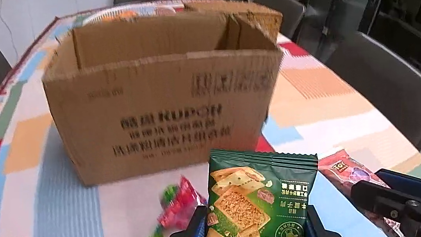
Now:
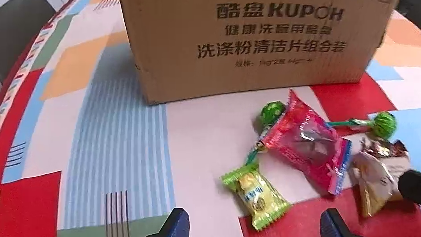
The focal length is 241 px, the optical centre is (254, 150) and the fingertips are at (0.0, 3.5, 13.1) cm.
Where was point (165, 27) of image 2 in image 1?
[86, 138]
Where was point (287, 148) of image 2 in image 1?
[180, 223]
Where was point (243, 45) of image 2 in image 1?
[146, 143]
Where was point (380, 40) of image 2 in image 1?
[265, 118]
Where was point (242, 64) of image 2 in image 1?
[148, 156]
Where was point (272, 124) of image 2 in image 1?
[170, 205]
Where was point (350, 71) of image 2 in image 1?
[240, 147]
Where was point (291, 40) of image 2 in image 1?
[182, 134]
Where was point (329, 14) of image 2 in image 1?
[209, 111]
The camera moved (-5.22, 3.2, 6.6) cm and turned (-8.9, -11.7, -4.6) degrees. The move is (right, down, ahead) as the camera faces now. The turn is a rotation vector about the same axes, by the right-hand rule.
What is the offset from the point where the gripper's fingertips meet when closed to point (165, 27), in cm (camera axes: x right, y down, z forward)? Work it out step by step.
Same point in image 1: (86, 138)
Lens distortion: too large to triangulate
Estimated depth ≈ 14.4 cm
Right of the camera ≈ -6.3 cm
Down from the camera ≈ -8.6 cm
Offset = (right, down, depth) - fingertips = (-6.3, -8.6, 14.4) - (0.0, 3.5, 13.1) = (-6.3, -12.1, 1.3) cm
Would the fingertips close on that exact spot? no
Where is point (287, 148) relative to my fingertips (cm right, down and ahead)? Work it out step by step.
Same point in image 1: (180, 223)
Lens distortion: too large to triangulate
Estimated depth ≈ 17.0 cm
Right of the camera = (x - centre x) × depth / focal length = (287 - 254) × 17.0 / 241 = 2.3 cm
Down from the camera = (y - centre y) × depth / focal length = (148 - 150) × 17.0 / 241 = -0.1 cm
Offset = (right, down, depth) - fingertips = (2.3, -0.1, 17.0) - (0.0, 3.5, 13.1) = (2.3, -3.6, 3.9) cm
Would the fingertips close on that exact spot? no
